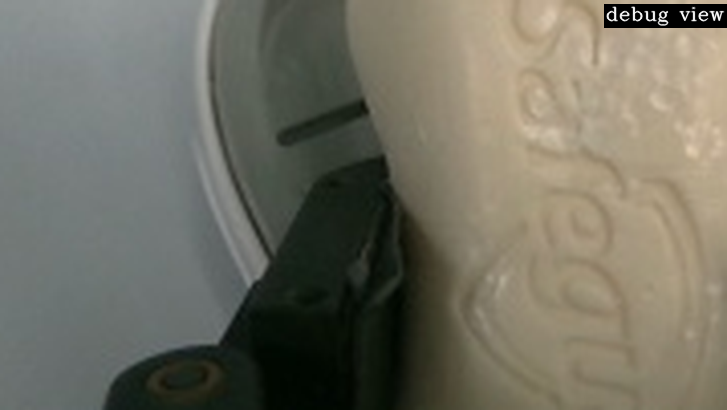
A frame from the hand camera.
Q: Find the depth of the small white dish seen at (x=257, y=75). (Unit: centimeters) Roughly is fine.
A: The small white dish seen at (x=257, y=75) appears at a camera distance of 12 cm.
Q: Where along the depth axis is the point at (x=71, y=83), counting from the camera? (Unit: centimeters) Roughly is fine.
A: The camera is separated from the point at (x=71, y=83) by 17 cm.
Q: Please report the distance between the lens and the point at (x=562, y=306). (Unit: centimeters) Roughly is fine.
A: The estimated depth of the point at (x=562, y=306) from the camera is 8 cm.
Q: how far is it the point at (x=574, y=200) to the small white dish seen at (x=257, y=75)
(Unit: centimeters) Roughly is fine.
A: The distance of the point at (x=574, y=200) from the small white dish seen at (x=257, y=75) is about 6 cm.
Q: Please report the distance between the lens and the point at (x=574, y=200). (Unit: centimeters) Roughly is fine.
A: Seen from the camera, the point at (x=574, y=200) lies at a depth of 8 cm.
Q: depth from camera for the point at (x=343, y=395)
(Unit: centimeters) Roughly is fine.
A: The distance between the lens and the point at (x=343, y=395) is 7 cm.
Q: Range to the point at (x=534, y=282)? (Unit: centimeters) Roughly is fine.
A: Looking through the camera, the point at (x=534, y=282) is about 8 cm away.
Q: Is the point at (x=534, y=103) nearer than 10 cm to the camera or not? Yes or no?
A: yes
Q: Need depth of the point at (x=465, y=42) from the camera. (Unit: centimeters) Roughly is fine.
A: The camera sees the point at (x=465, y=42) at a depth of 8 cm.
